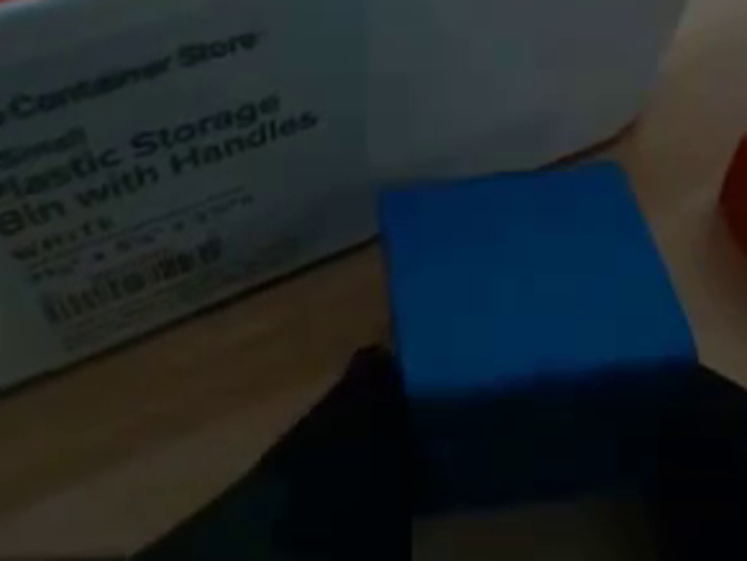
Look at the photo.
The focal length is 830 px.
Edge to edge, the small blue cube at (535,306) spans 3.1 cm.
